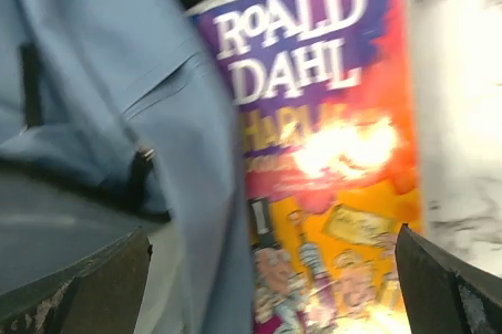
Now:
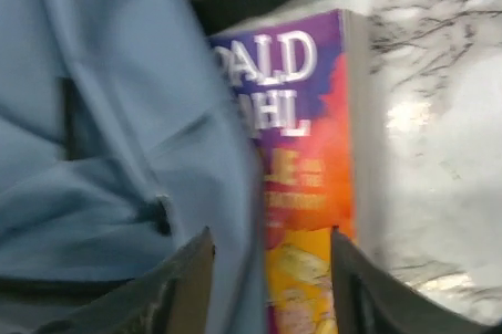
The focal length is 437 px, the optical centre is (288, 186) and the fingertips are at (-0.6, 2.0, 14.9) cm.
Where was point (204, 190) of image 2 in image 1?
[184, 140]
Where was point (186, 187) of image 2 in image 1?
[166, 137]
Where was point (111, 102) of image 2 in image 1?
[83, 64]
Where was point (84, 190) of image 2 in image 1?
[50, 156]
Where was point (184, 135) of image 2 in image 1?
[160, 90]
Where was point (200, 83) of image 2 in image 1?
[173, 41]
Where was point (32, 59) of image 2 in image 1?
out of view
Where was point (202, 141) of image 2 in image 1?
[178, 93]
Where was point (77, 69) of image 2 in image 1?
[43, 35]
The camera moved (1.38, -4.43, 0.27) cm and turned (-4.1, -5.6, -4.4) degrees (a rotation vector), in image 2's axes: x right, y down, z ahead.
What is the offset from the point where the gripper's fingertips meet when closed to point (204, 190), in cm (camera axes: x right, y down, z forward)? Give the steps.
In image 1: (184, 140)
Lens distortion: small
With the camera's turn undone = (184, 140) rotated by (4.1, 5.6, 4.4) degrees = (232, 103)
Parallax in y = 103 - 190 = -87 px
Pixels from centre = 103 - 186 = -83 px
Depth = (focal length * move down - pixels from centre * move ahead) / parallax = (437 * (-4.43) - (-83) * 0.27) / (-87) = (-1935.91 - (-22.41)) / (-87) = -1913.5 / (-87) = 22.0 cm
Right of the camera = (x - centre x) * depth / focal length = (204 - 288) * 22.0 / 437 = -4.2 cm
Down from the camera = (y - centre y) * depth / focal length = (190 - 186) * 22.0 / 437 = 0.2 cm
From the fingertips = (right, down, depth) - fingertips = (-4.2, 0.2, 22.0) - (-0.6, 2.0, 14.9) = (-3.6, -1.8, 7.1) cm
Between the fingers? no
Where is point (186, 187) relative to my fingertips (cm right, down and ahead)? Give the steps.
In image 1: (166, 137)
Lens distortion: small
With the camera's turn undone = (166, 137) rotated by (4.1, 5.6, 4.4) degrees = (215, 99)
Parallax in y = 99 - 187 = -88 px
Pixels from centre = 99 - 186 = -87 px
Depth = (focal length * move down - pixels from centre * move ahead) / parallax = (437 * (-4.43) - (-87) * 0.27) / (-88) = (-1935.91 - (-23.49)) / (-88) = -1912.42 / (-88) = 21.7 cm
Right of the camera = (x - centre x) * depth / focal length = (186 - 288) * 21.7 / 437 = -5.1 cm
Down from the camera = (y - centre y) * depth / focal length = (187 - 186) * 21.7 / 437 = 0.0 cm
From the fingertips = (right, down, depth) - fingertips = (-5.1, 0.0, 21.7) - (-0.6, 2.0, 14.9) = (-4.5, -2.0, 6.8) cm
Between the fingers? no
